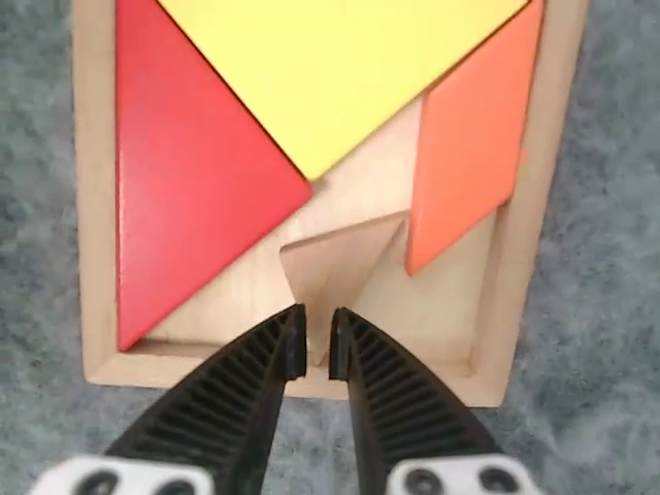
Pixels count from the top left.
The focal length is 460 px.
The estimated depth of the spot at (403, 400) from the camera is 90 mm.
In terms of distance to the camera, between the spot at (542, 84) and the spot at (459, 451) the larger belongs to the spot at (542, 84).
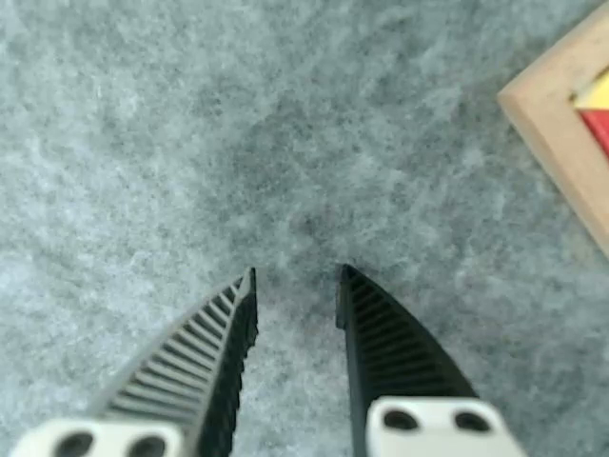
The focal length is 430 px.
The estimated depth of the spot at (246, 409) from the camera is 135 mm.
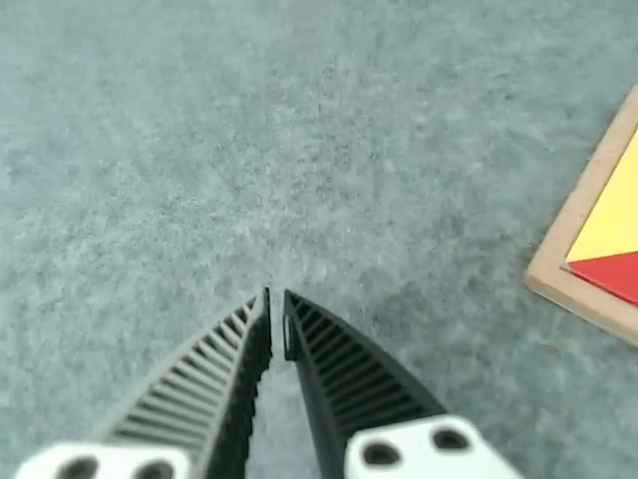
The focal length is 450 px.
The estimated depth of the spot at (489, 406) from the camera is 165 mm.
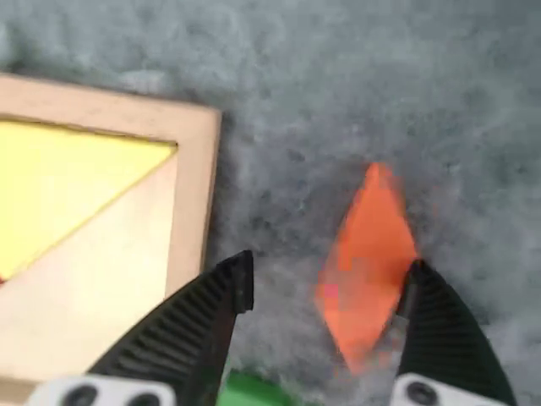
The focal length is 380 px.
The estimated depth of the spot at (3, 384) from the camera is 136 mm.
